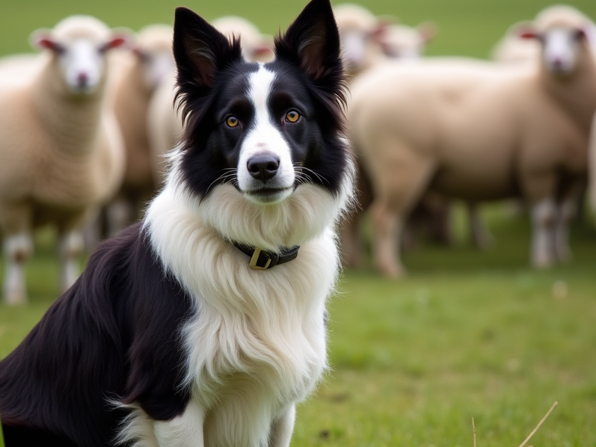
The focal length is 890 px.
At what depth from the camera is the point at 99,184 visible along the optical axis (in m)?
8.45

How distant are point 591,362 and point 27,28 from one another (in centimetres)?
2823

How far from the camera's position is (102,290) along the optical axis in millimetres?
3419

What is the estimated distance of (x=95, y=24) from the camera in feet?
28.6

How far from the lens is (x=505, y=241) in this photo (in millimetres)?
12162

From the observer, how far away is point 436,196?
10783mm

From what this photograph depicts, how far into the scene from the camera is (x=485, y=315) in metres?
7.80

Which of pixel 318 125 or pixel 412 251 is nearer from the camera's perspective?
pixel 318 125

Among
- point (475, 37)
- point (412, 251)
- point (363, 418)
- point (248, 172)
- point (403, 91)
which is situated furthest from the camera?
point (475, 37)

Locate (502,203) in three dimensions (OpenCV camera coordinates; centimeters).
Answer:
(359, -35, 1586)

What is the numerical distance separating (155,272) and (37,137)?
532 cm

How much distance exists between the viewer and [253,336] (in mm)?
3227

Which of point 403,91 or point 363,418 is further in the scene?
point 403,91

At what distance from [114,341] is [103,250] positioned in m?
0.42

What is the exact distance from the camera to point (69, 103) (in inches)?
325

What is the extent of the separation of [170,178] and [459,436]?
93.2 inches

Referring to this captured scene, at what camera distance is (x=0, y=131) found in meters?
8.20

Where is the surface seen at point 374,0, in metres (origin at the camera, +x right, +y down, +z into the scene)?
(3.25, -9.54, 38.50)

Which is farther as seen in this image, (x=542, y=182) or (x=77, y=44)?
(x=542, y=182)

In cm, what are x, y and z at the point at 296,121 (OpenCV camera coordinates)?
(-1, -38, 334)

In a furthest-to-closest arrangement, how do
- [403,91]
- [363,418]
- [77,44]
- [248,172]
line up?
1. [403,91]
2. [77,44]
3. [363,418]
4. [248,172]

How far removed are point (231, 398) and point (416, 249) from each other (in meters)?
8.72

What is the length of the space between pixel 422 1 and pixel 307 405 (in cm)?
3685
